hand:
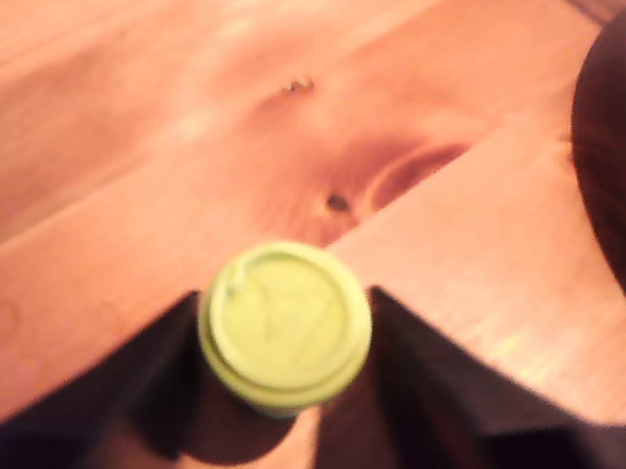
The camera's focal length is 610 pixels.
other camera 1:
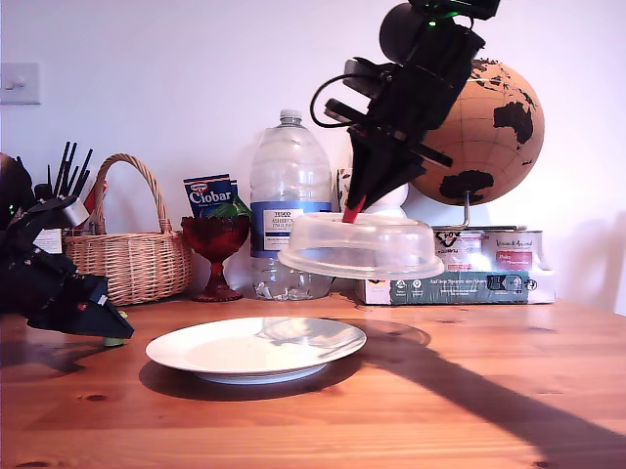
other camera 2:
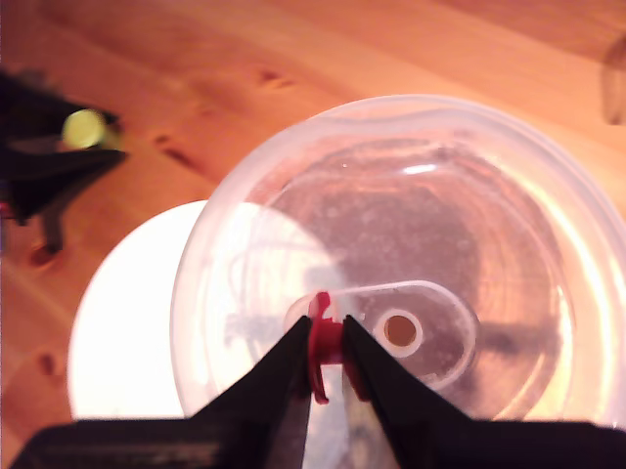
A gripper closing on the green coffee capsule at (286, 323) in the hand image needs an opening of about 2.9 centimeters.
